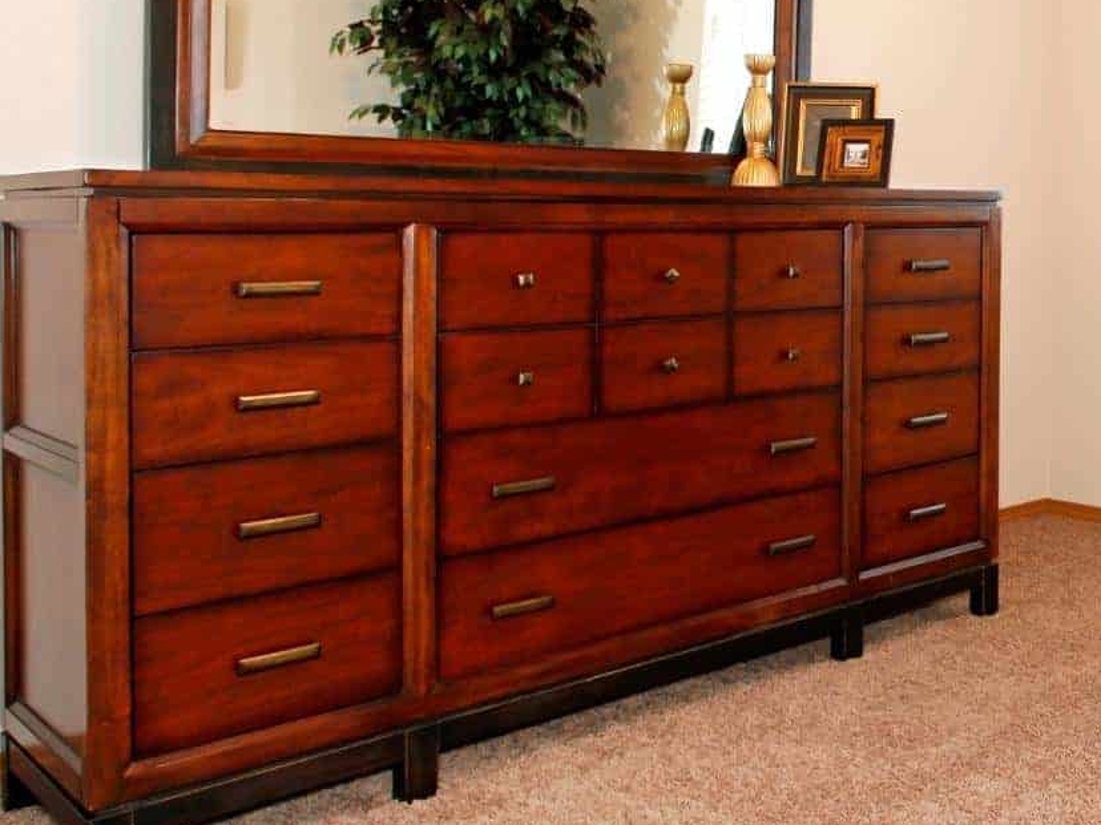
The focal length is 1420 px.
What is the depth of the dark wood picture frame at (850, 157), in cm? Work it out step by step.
Endpoints: (818, 153), (891, 153)
True span ≈ 16.6 cm
Span in pixels = 891 - 818 = 73 px
Distance = focal length · true span / span in pixels = 1420 · 16.6 / 73 = 322.9 cm
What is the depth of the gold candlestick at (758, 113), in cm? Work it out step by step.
Endpoints: (755, 54), (755, 187)
True span ≈ 29.8 cm
Span in pixels = 187 - 54 = 133 px
Distance = focal length · true span / span in pixels = 1420 · 29.8 / 133 = 318.2 cm
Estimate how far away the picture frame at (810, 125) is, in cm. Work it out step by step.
Endpoints: (812, 82), (812, 182)
True span ≈ 22.6 cm
Span in pixels = 182 - 82 = 100 px
Distance = focal length · true span / span in pixels = 1420 · 22.6 / 100 = 320.9 cm
